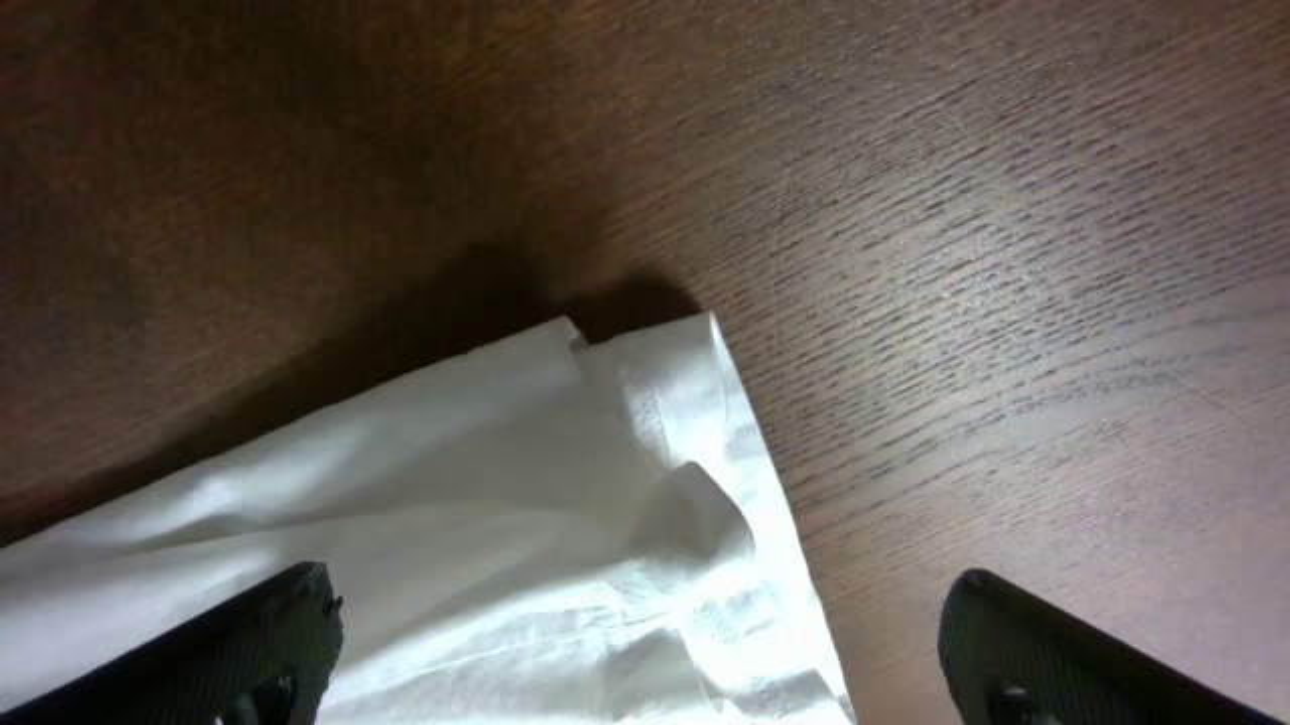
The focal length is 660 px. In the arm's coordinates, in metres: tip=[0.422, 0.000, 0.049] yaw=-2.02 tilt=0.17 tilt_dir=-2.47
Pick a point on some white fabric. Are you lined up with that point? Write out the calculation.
White fabric: pixel (531, 496)
Going straight down, the gripper lands at: (605, 417)
Offset right in the picture ≈ -0.016 m
Offset up in the picture ≈ -0.019 m
Picture right, in the arm's axes = (cos(yaw), sin(yaw)) = (cos(-2.02), sin(-2.02)) = (-0.434, -0.901)
Picture up, in the arm's axes = (-sin(yaw), cos(yaw)) = (0.901, -0.434)
Move = offset right * picture right + offset up * picture up = -0.016 * (-0.434, -0.901) + (-0.019) * (0.901, -0.434) = (-0.010, 0.023) m
Target = tip + move = (0.422, 0.000) + (-0.010, 0.023) = (0.412, 0.023) m
Length of the move = sqrt((-0.010)^2 + 0.023^2) = 0.025 m
Lined up (within 0.02 m)? 0.025 >= 0.02, so no
